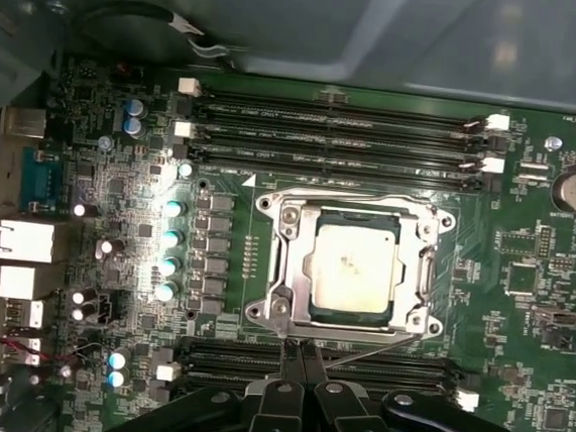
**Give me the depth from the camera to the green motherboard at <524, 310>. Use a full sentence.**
Measured from the camera, the green motherboard at <524, 310> is 22 centimeters away.

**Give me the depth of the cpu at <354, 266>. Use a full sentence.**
Measured from the camera, the cpu at <354, 266> is 20 centimeters away.

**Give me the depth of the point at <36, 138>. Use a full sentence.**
Measured from the camera, the point at <36, 138> is 19 centimeters away.

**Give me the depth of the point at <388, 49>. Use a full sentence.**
Measured from the camera, the point at <388, 49> is 16 centimeters away.

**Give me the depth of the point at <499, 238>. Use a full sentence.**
Measured from the camera, the point at <499, 238> is 21 centimeters away.

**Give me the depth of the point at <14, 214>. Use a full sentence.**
Measured from the camera, the point at <14, 214> is 18 centimeters away.

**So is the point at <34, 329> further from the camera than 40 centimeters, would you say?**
No.

